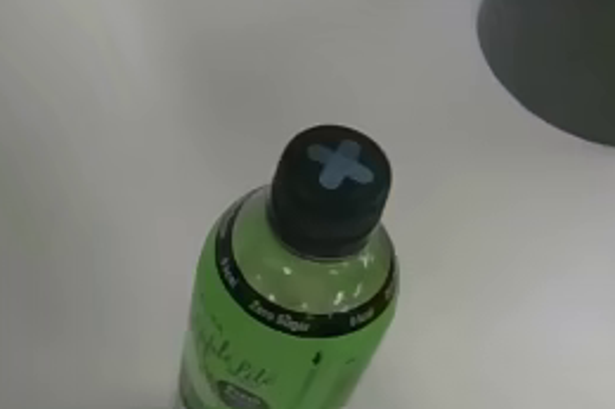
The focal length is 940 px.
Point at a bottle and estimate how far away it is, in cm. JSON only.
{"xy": [282, 310], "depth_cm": 26.4}
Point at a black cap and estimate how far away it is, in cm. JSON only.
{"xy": [325, 190], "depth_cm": 23.9}
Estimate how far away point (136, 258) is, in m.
0.465
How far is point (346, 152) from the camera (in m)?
0.245
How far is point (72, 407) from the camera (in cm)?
42.0
